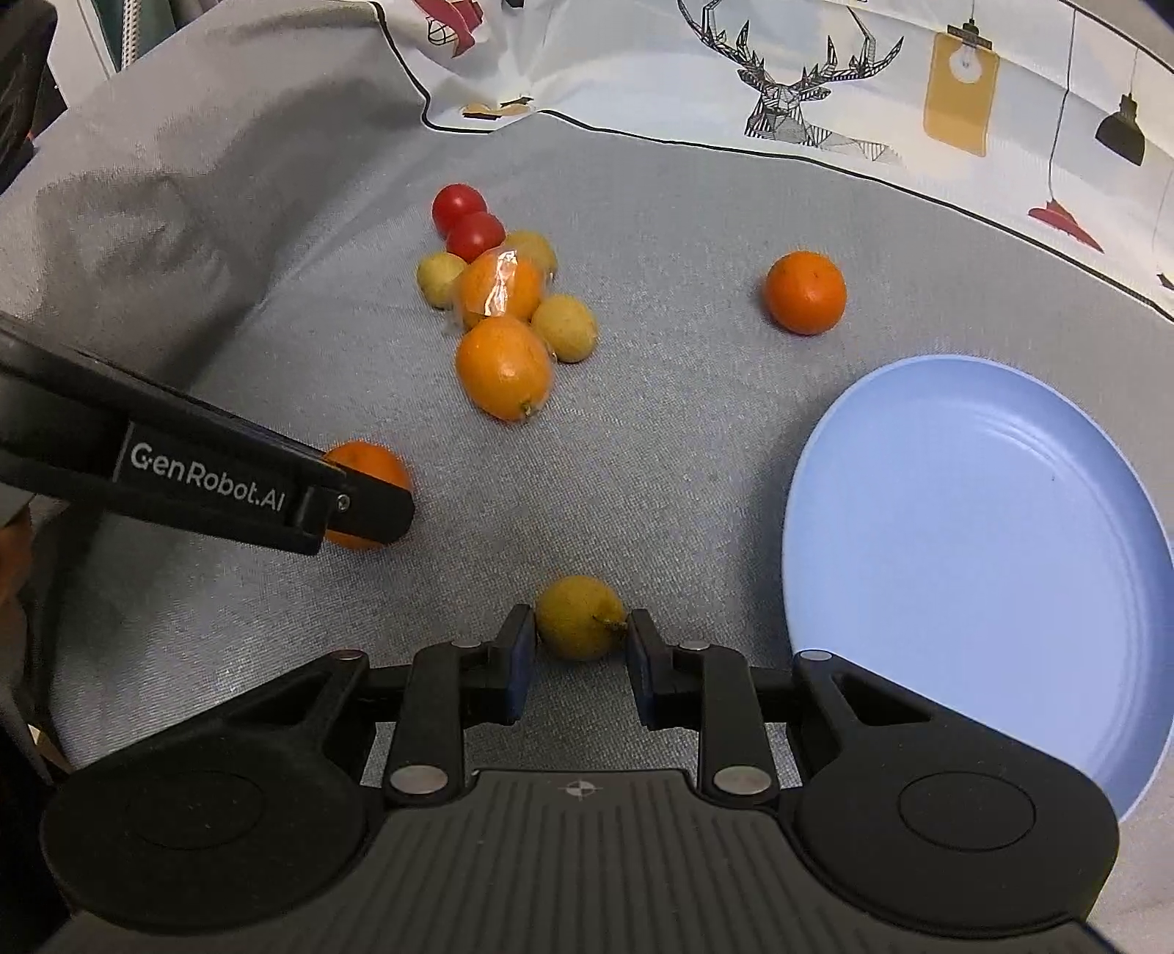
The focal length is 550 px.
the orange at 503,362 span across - 3.5 cm
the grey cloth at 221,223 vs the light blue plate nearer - the light blue plate
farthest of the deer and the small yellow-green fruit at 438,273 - the deer
